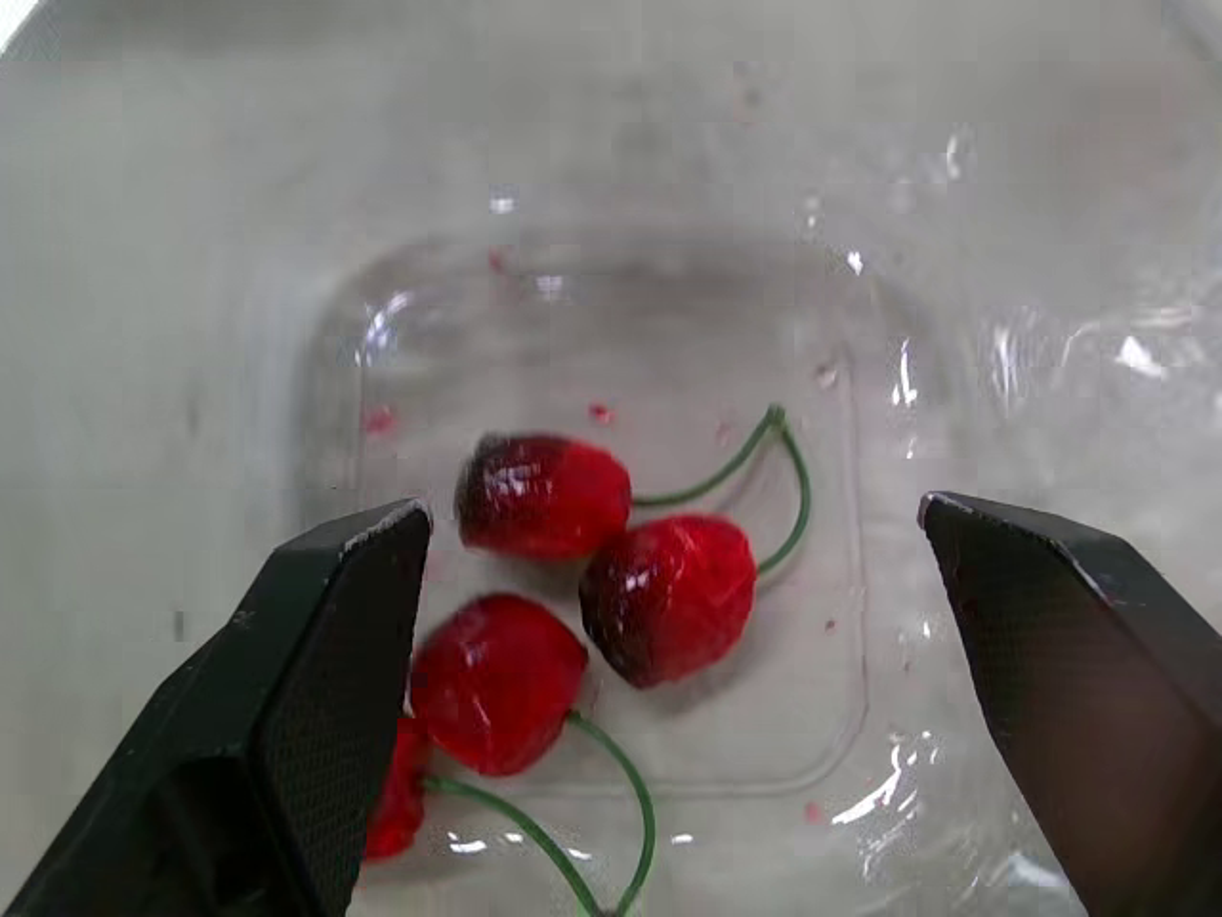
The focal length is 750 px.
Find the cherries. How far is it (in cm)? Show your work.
Pixel: (657, 593)
Opposite edges: (583, 623), (756, 575)
Size in the image = √((756 - 583)² + (623 - 575)²) = 180 px
Real size ≈ 3.3 cm
Distance = focal length × real size / size in the image = 750 × 3.3 / 180 = 13.8 cm
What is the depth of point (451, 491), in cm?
15.0
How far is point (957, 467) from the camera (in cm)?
14.6
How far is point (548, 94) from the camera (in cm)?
16.3
